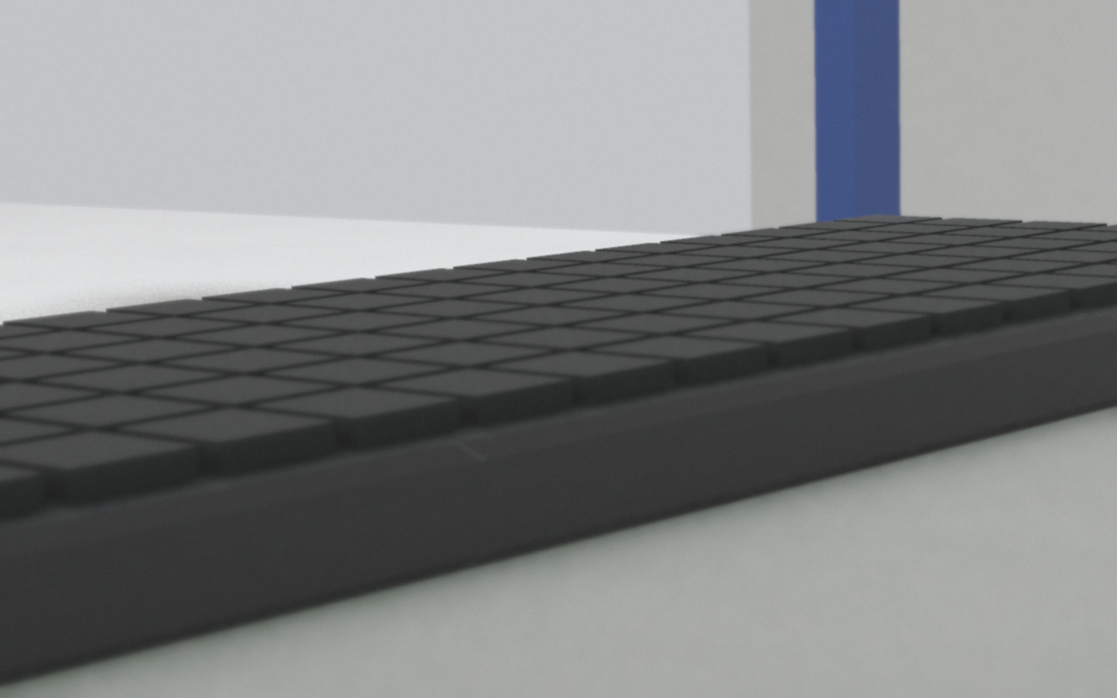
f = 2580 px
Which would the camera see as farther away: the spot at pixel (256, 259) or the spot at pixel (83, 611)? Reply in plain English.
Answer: That's the spot at pixel (256, 259).
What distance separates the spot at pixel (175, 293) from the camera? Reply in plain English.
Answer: 57.9 cm or so.
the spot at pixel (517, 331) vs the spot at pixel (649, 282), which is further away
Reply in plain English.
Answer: The farther one is the spot at pixel (649, 282).
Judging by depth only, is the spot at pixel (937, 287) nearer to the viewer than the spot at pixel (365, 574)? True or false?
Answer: false
